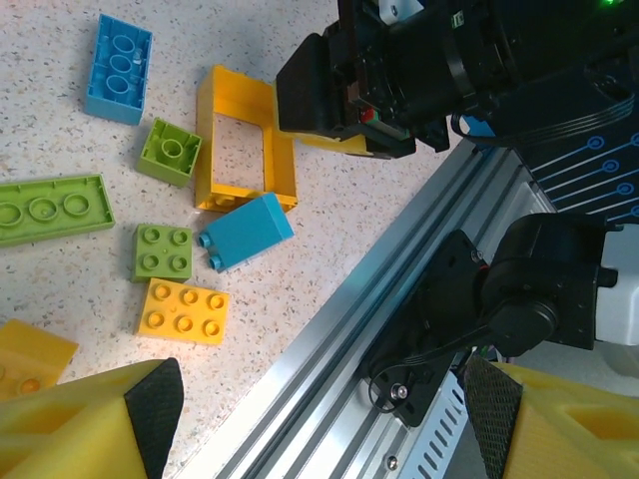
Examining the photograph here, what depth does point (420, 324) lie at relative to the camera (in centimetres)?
33.7

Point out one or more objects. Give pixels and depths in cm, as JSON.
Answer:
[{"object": "green square", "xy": [164, 250], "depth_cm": 23.0}, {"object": "yellow brick", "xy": [184, 310], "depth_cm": 22.6}]

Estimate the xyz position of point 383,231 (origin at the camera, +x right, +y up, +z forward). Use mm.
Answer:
(60, 7, 361)

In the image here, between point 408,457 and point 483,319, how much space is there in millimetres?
125

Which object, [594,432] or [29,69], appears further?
[29,69]

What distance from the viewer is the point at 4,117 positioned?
22.1 cm

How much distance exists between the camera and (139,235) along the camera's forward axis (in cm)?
22.5

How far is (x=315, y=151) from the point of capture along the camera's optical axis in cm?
34.4

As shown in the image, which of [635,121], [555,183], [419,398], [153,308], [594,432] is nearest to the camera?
[594,432]

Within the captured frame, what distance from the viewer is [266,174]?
306 millimetres

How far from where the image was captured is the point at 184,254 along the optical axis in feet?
0.774

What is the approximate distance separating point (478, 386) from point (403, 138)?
0.173 metres

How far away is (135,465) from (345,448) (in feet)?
0.783

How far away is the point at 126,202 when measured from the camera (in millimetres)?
245

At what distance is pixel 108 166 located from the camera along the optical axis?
24.5 centimetres

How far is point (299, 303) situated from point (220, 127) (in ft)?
0.485

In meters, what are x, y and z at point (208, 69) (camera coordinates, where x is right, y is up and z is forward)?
(-0.088, 0.135, 0.307)

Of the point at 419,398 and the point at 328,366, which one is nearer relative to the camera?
the point at 328,366
